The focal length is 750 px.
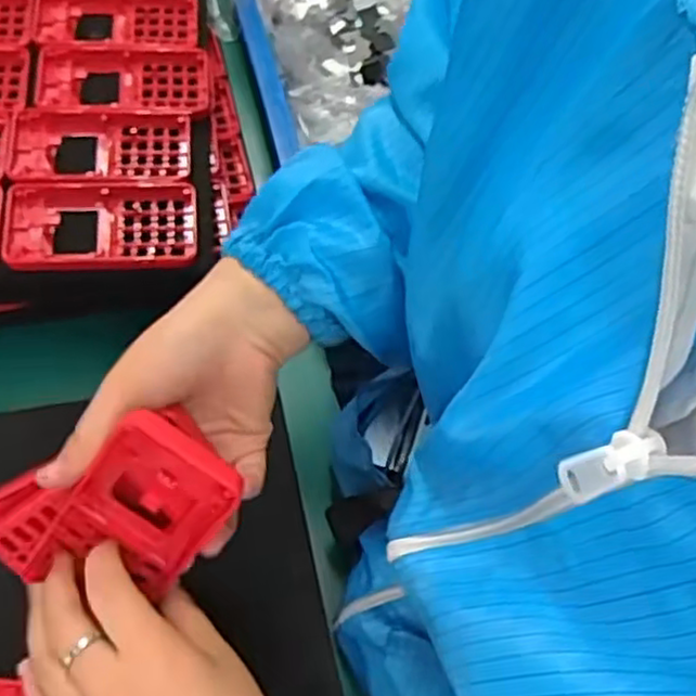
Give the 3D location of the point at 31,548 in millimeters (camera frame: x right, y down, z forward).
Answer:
(-161, 101, 375)

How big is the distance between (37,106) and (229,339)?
0.287 m

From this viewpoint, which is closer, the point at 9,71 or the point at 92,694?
the point at 92,694

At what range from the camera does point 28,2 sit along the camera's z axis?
57.1 centimetres

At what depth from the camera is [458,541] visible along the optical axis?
0.258 metres

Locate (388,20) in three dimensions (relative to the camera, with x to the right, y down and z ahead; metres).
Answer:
(0.044, -0.373, 0.854)

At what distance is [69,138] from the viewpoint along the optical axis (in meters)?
0.526

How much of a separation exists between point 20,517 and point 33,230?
208 millimetres

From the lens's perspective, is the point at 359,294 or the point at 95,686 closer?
the point at 95,686

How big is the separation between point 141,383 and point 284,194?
0.112 meters

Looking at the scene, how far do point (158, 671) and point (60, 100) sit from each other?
0.408 meters

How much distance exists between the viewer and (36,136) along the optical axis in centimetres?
52.2

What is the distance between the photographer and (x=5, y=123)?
1.702ft

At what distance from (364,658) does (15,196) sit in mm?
368

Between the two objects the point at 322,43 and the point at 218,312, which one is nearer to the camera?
the point at 218,312

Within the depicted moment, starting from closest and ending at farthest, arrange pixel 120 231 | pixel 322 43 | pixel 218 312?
pixel 218 312, pixel 120 231, pixel 322 43

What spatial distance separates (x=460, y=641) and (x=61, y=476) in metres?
0.189

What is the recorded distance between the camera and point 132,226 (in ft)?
1.662

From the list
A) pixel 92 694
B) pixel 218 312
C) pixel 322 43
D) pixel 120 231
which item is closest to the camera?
pixel 92 694

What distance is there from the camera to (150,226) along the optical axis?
1.664 ft

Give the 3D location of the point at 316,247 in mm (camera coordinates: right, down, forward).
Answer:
(-16, -47, 351)

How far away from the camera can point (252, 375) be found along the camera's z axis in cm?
37.0

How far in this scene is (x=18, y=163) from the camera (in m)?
0.514
